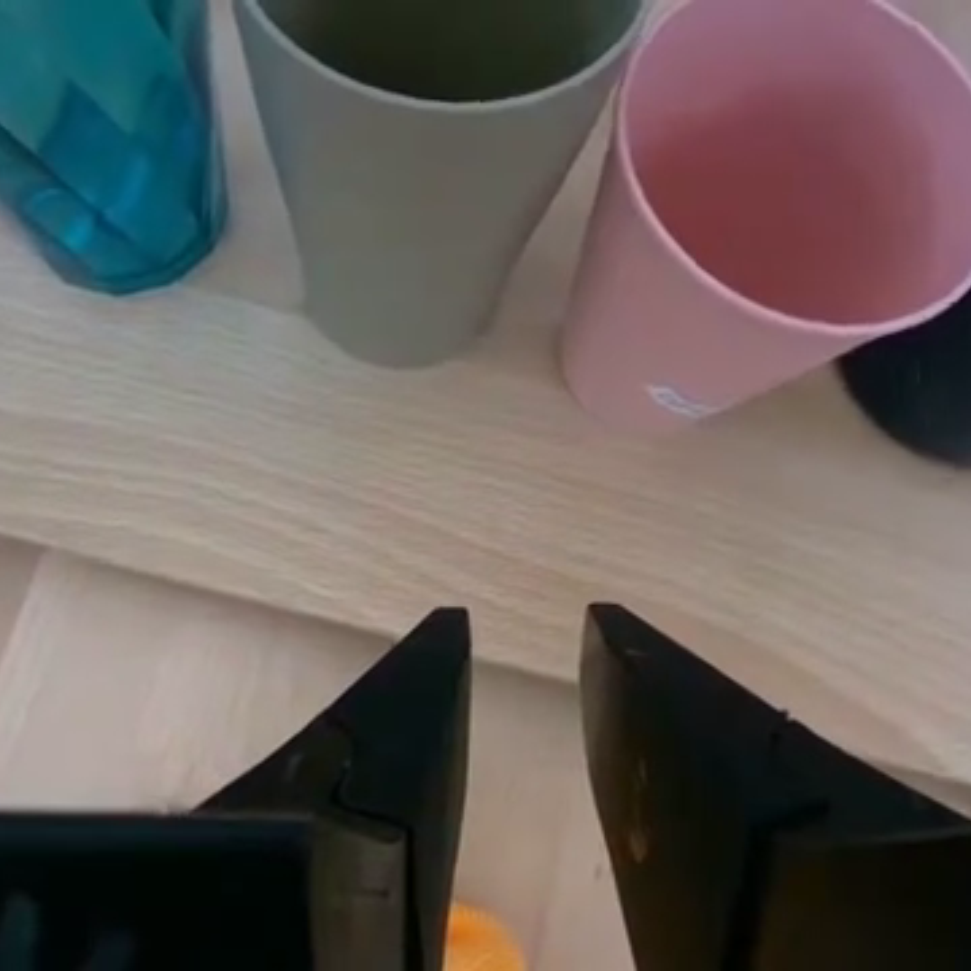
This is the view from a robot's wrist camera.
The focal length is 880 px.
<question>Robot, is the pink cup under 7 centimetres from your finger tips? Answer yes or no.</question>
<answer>No.</answer>
